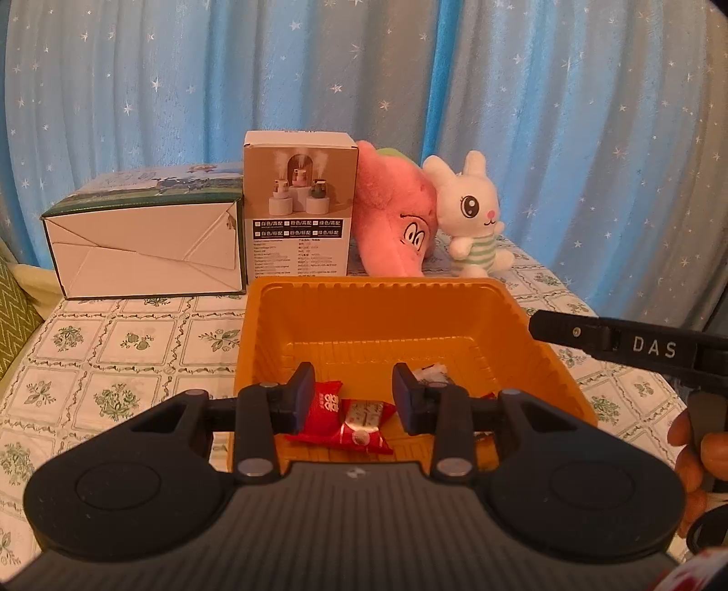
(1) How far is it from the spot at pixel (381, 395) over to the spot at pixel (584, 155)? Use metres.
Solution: About 0.742 m, straight-line.
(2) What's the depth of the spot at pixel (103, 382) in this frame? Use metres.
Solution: About 0.260 m from the camera.
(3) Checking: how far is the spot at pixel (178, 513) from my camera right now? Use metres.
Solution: 0.043 m from the camera.
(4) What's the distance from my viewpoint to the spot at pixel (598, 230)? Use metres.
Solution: About 0.695 m from the camera.
